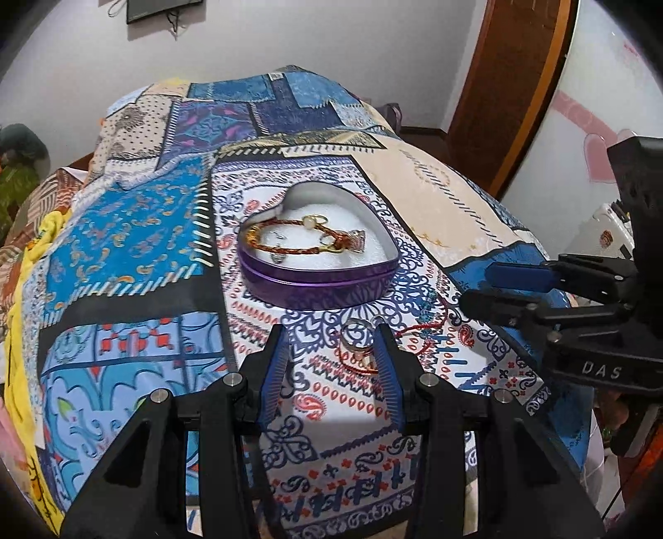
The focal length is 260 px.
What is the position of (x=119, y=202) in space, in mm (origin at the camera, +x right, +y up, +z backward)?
(-240, 73, -206)

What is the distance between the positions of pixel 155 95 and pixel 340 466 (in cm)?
76.9

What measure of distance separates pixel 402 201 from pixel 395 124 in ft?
4.74

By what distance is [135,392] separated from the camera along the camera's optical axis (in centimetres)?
10.1

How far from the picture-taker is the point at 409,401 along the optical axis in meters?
0.07

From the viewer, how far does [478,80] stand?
1315mm

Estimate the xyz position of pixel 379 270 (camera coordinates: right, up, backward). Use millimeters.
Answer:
(28, -2, -147)

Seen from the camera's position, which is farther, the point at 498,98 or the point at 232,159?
the point at 498,98

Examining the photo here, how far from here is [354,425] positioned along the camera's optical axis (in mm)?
114

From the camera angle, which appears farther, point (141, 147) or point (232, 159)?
point (141, 147)

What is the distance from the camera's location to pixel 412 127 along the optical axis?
1.81 m

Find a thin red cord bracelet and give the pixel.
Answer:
(429, 325)

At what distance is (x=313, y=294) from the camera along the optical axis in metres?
0.14

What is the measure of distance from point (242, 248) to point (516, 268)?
0.18 m

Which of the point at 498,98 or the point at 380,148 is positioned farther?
the point at 498,98

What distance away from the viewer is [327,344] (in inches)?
5.61

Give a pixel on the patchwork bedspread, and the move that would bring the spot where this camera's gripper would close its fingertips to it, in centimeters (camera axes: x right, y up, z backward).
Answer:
(124,232), offset (-19.5, 6.7, -4.9)

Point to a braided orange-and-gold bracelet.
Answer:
[290, 245]

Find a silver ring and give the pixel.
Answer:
(357, 332)

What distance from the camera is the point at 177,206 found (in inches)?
8.69

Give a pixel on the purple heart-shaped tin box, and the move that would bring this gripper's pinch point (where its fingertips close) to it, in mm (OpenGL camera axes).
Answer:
(319, 265), offset (-7, 35, -18)

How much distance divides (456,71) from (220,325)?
2336 mm
